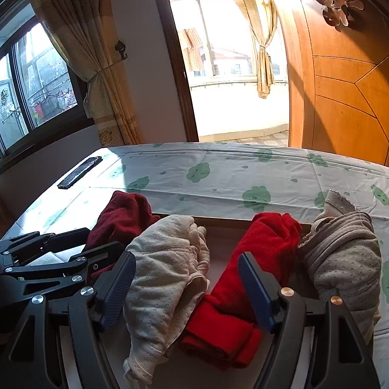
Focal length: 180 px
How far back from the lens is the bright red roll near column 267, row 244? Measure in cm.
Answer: 12.9 cm
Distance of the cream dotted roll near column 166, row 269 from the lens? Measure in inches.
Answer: 4.6 in
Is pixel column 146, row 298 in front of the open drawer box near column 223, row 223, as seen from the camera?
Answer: yes
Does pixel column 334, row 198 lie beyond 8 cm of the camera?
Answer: yes
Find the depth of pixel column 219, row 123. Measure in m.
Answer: 2.369 m
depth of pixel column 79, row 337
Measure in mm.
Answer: 40 mm
